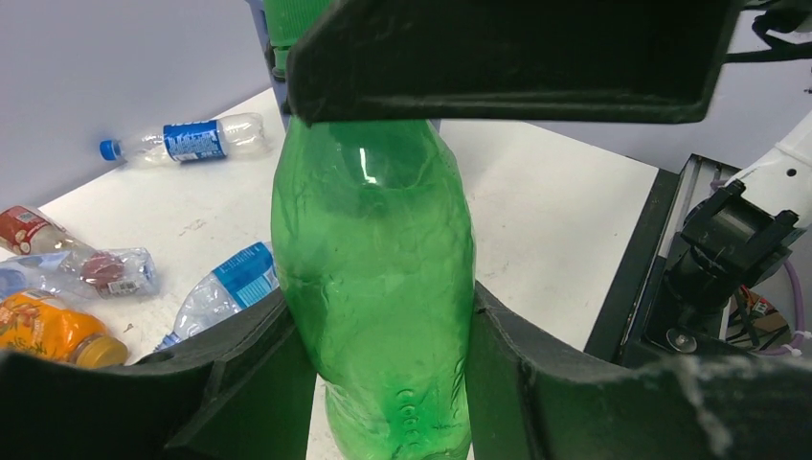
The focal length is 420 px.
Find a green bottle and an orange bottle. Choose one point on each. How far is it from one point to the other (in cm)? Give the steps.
Green bottle: pixel (371, 218), depth ≈ 9.3 cm
Orange bottle: pixel (52, 333), depth ≈ 38.7 cm
Gap across the image ≈ 33.9 cm
Depth gap = 38.7 - 9.3 = 29.4 cm
Straight-line distance = sqrt(gap across the image^2 + depth gap^2) = sqrt(33.9^2 + 29.4^2) = 44.9 cm
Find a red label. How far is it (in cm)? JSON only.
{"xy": [24, 222], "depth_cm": 46.6}
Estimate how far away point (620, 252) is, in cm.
53.9
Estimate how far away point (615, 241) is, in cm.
55.2
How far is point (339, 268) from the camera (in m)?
0.10
